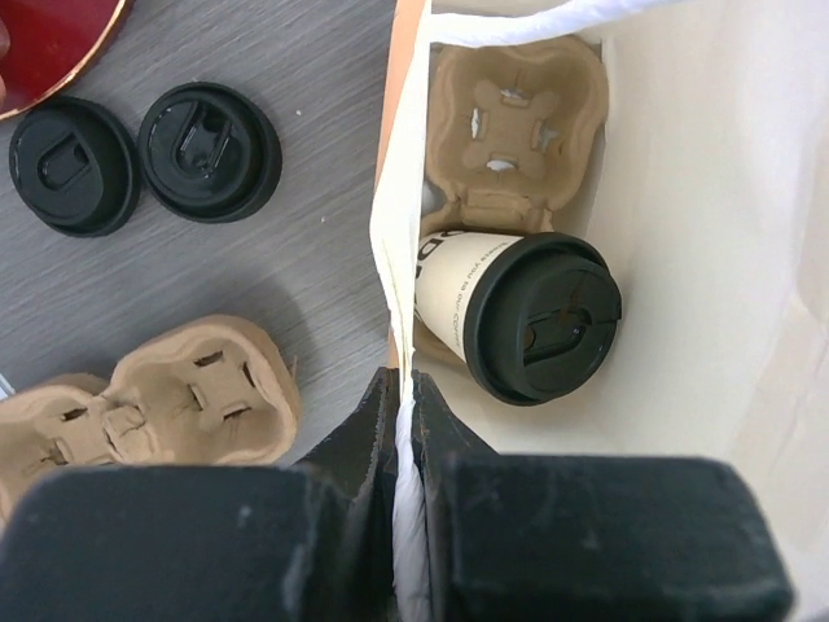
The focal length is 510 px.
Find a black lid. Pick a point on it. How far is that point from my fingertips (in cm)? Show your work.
Where the fingertips would meet: at (404, 376), depth ≈ 14.9 cm
Black lid: at (209, 145), depth ≈ 31.9 cm
Ahead = object depth - fingertip depth = 31.9 - 14.9 = 17.0 cm
Right of the fingertips ≈ -12.7 cm
Down from the fingertips ≈ -12.4 cm
Straight-line distance = sqrt(ahead^2 + right^2 + down^2) = sqrt(17.0^2 + (-12.7)^2 + (-12.4)^2) = 24.6 cm
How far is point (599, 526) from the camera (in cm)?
3.1
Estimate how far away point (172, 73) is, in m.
0.334
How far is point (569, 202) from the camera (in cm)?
31.4
